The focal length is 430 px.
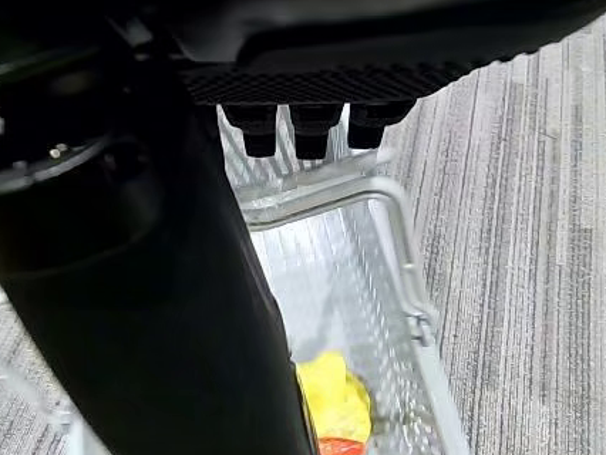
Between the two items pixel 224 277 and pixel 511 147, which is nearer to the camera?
pixel 224 277

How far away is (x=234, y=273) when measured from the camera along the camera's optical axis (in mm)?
68

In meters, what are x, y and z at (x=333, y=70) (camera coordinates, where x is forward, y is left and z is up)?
(0.065, -0.004, 0.023)

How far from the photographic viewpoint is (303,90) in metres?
0.07

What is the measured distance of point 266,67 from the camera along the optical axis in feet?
0.20

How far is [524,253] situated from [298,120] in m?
0.64

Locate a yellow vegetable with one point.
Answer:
(329, 401)

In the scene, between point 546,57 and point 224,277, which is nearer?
point 224,277

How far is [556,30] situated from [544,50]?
95.8cm

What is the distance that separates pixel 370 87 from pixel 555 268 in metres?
0.70

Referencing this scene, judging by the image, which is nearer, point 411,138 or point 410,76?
point 410,76

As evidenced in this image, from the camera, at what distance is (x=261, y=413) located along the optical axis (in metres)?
0.08

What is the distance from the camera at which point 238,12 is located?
0.168 ft

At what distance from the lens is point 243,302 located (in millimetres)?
71

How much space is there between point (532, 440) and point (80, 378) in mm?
642

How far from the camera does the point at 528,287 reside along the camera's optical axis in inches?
25.43

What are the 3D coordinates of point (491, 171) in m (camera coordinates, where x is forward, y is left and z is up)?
(0.736, -0.315, 0.094)

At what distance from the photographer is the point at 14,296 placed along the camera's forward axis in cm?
5.6
